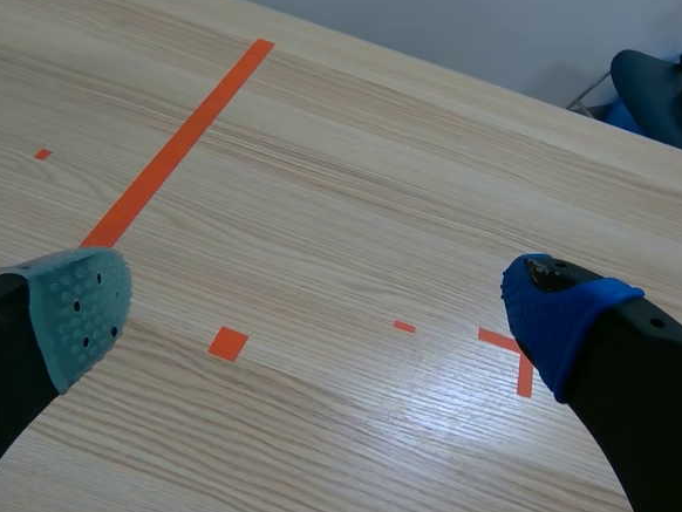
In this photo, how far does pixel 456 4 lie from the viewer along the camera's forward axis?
1153 millimetres

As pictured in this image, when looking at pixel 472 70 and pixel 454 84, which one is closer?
pixel 454 84

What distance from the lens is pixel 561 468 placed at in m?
0.286

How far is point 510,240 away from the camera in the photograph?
0.384 m

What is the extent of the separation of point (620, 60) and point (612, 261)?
1155 mm

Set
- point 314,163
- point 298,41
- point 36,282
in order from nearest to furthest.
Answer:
1. point 36,282
2. point 314,163
3. point 298,41

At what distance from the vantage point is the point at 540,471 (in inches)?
11.13

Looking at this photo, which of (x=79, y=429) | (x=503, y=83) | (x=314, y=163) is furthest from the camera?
(x=503, y=83)

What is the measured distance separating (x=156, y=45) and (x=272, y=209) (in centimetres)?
22.8

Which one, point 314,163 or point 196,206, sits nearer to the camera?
point 196,206

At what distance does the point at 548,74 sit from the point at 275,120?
127.3cm

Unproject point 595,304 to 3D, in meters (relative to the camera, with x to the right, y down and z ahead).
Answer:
(0.047, 0.009, 0.083)

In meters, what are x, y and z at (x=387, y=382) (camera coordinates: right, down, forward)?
(0.030, 0.083, 0.300)

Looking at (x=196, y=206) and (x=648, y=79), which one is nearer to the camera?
(x=196, y=206)

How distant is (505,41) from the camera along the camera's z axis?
1.269 meters

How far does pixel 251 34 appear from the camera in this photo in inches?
19.00

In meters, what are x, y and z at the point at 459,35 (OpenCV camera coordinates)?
(0.326, -0.604, 1.234)

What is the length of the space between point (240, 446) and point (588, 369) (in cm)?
22.5

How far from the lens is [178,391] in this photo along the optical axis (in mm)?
276

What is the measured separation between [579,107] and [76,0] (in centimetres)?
148.0

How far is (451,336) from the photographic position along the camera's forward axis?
0.325m

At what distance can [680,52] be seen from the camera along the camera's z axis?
1.325 meters

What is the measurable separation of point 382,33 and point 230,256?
105.2cm
